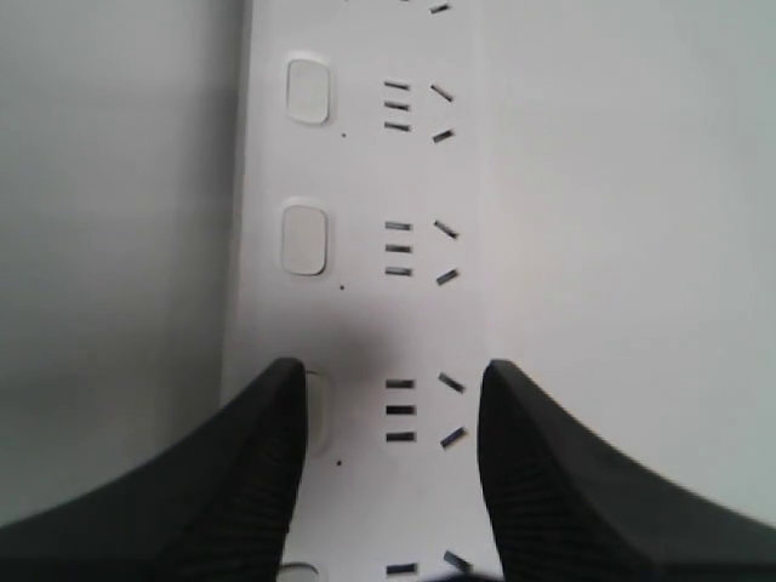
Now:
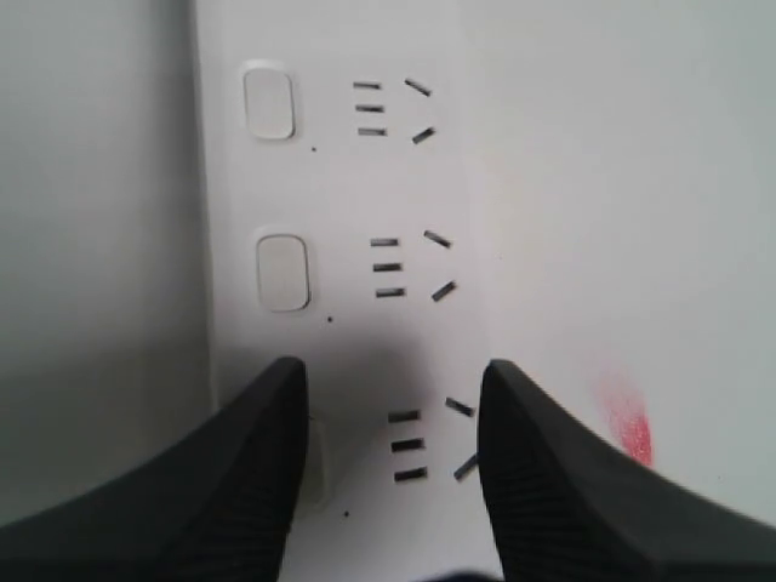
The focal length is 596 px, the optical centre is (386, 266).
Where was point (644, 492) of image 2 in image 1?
on the gripper
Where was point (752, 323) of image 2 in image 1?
[748, 464]
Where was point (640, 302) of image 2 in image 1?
[641, 437]
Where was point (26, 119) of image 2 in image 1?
[67, 222]
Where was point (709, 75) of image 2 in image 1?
[724, 212]
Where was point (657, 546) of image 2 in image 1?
on the gripper
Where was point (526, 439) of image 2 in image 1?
on the gripper
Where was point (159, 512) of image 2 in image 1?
on the gripper
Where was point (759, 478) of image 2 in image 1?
out of view
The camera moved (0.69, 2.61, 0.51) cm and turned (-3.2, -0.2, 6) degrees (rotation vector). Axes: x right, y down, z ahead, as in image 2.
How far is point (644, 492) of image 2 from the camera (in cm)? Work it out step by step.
Match in image 1: it moves with the camera, so can't triangulate
Depth by eye ≈ 7.1 cm
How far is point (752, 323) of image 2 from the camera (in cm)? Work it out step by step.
Match in image 1: (748, 464)
Lens distortion: small
Corrected for the turn = (748, 464) rotated by (3.2, 0.2, -6) degrees = (762, 390)
Parallax in y = 390 − 323 = 67 px
Pixels from centre = 390 − 266 = 124 px
Depth = (focal length × move down − pixels from centre × move ahead) ÷ parallax = (596 × 2.61 − 124 × 0.51) ÷ 67 = (1555.56 − 63.24) ÷ 67 = 1492.32 ÷ 67 = 22.3 cm
